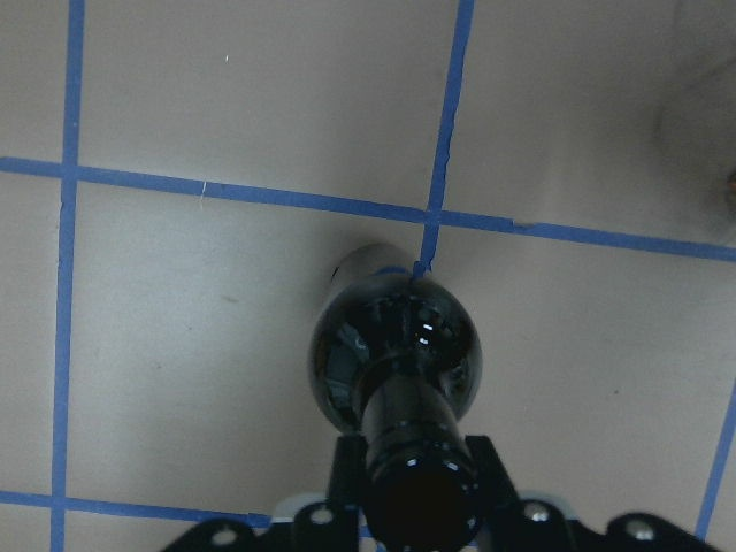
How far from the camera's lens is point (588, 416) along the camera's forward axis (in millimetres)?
389

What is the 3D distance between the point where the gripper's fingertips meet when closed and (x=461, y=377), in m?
0.051

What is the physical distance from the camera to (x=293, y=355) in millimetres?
373

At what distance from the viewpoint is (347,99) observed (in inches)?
13.57

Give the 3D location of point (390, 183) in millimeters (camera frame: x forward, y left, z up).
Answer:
(355, -12, 61)

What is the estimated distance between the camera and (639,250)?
1.210 feet

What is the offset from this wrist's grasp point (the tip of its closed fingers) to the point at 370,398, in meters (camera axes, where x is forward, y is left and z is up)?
(0.011, 0.013, 0.019)

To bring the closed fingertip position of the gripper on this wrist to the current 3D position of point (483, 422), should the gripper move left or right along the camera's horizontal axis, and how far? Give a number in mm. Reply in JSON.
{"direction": "right", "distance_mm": 68}

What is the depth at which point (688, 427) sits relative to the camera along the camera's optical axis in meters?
0.393

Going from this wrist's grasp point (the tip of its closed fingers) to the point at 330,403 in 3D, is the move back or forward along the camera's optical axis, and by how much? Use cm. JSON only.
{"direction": "forward", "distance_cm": 4.1}

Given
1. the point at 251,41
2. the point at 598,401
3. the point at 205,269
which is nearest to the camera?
the point at 251,41

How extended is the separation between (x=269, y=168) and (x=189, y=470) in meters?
0.225

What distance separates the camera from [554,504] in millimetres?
117

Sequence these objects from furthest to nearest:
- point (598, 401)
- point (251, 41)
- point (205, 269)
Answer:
point (598, 401) > point (205, 269) > point (251, 41)

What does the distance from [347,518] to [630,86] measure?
34.2 cm

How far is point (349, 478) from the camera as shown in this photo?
0.132 meters

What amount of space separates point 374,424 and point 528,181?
10.03 inches

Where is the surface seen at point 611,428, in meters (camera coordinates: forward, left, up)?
(0.391, -0.175, -0.113)

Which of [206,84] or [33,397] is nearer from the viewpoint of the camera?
[206,84]

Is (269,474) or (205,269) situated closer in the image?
(205,269)

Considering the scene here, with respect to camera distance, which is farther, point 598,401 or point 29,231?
point 598,401

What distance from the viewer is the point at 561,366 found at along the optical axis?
0.382m

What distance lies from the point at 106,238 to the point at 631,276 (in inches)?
14.19

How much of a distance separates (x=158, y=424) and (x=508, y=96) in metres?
0.331

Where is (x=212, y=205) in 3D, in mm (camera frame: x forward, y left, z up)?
(353, 107, 46)

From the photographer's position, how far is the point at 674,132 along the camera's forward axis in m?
0.356

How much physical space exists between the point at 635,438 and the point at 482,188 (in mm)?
220
